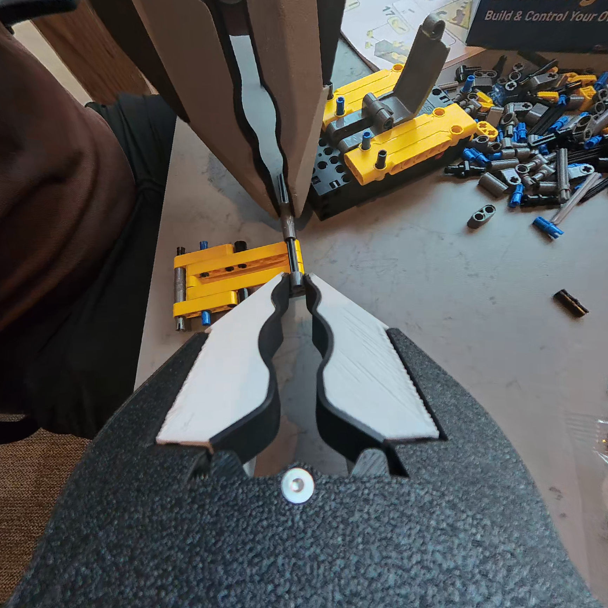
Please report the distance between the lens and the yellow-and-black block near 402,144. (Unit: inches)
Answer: 6.3 inches
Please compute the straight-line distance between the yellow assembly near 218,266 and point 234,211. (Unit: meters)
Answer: 0.057 meters
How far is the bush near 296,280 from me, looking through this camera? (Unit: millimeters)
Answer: 145 millimeters
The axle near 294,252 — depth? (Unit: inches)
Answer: 6.0 inches
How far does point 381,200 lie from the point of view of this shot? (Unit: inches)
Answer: 7.4 inches
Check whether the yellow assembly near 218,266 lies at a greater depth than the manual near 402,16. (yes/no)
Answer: no
